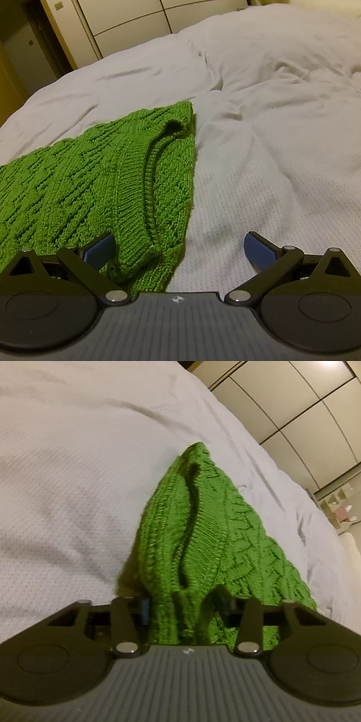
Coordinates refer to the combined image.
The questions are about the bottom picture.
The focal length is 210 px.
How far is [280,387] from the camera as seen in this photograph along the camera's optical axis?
124.3cm

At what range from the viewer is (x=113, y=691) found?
41 millimetres

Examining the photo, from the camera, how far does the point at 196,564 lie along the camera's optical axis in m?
0.150

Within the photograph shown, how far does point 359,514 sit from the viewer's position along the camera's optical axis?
1174 millimetres

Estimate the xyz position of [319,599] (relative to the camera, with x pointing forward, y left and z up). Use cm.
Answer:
(43.0, -35.2, -15.0)

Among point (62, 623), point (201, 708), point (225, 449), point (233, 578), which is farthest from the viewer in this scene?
point (225, 449)

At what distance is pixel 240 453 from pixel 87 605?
52.4 cm

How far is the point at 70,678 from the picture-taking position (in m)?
0.044

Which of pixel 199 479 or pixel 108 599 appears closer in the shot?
pixel 108 599

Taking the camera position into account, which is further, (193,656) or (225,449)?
(225,449)

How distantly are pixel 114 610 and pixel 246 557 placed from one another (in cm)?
15.7

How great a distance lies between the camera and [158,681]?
4.6cm

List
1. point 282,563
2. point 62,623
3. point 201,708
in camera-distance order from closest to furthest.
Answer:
point 201,708 < point 62,623 < point 282,563

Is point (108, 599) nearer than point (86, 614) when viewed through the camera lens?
No

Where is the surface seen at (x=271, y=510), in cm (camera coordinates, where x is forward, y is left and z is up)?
(46.5, -22.0, 7.5)

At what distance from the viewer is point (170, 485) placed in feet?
0.610

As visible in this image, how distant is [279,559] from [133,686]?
278mm

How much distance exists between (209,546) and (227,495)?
3.60 inches

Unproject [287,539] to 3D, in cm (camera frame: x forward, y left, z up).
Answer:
(44.8, -25.3, 0.4)

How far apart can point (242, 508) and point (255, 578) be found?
0.310 feet

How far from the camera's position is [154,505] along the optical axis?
16.5 centimetres

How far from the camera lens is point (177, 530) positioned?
161 mm

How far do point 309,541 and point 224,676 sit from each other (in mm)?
661
